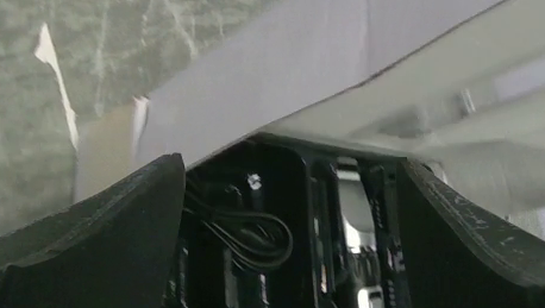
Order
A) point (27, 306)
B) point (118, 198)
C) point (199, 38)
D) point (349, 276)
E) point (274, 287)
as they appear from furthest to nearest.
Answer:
point (199, 38) → point (349, 276) → point (274, 287) → point (118, 198) → point (27, 306)

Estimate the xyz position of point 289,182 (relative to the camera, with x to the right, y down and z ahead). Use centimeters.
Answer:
(1.1, 1.6, 29.5)

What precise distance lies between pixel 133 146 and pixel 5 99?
0.248 feet

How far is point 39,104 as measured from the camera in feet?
0.85

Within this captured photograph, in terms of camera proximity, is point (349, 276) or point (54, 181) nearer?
point (54, 181)

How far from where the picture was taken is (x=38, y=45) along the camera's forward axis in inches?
10.37

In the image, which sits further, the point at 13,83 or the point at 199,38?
the point at 199,38

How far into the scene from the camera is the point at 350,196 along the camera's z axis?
33.3cm

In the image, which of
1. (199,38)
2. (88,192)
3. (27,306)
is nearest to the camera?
(27,306)

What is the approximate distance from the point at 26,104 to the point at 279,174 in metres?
0.13

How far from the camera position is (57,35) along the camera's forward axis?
272 mm

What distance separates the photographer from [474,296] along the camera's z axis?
79 mm

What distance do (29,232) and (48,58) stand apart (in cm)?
19.6

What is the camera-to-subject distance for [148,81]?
30.4cm

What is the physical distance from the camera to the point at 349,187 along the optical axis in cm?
33.3

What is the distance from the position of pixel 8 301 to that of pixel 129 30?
0.26 meters

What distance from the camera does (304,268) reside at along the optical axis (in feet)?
0.94

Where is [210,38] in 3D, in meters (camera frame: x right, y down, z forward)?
(-0.041, -0.078, 0.344)

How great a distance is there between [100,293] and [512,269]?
0.07m

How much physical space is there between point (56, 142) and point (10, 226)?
4.5 cm

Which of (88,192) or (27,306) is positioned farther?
(88,192)

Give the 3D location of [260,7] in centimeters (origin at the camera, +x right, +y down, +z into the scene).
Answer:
(-0.9, -11.2, 38.7)

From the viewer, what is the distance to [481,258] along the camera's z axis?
0.08 metres
